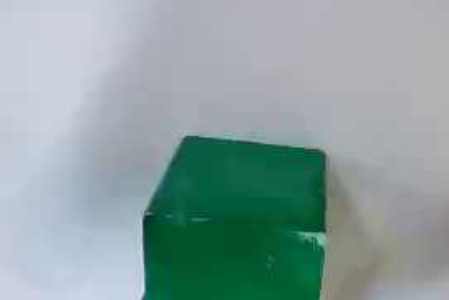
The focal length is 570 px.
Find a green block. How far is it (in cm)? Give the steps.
Position in the image: (234, 217)
Opposite edges: (145, 241), (321, 260)
Apparent size = sqrt((321 - 145)^2 + (260 - 241)^2) = 177 px
Physical size ≈ 2.1 cm
Depth = focal length * physical size / apparent size = 570 * 2.1 / 177 = 6.8 cm
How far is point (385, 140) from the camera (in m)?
0.09
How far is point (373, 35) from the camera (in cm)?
7.8
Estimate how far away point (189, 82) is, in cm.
8.4
